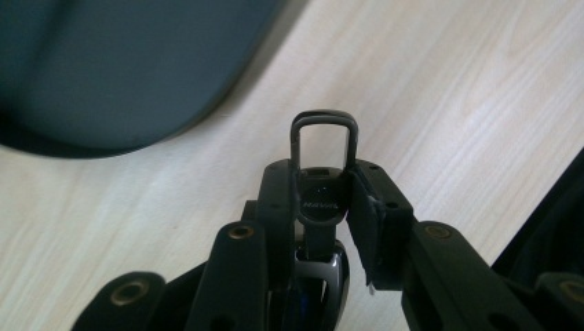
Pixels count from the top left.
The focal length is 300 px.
**Pick the farther one: the spot at (262, 148) or the spot at (307, 279).**
The spot at (262, 148).

**Let me know the depth of the spot at (470, 195).**
17.2 cm.

**How far from the camera would you say the spot at (203, 43) is?**
14.6 cm.

**Which one is farther, camera-wise: the spot at (142, 170) or the spot at (350, 312)?**
The spot at (350, 312).

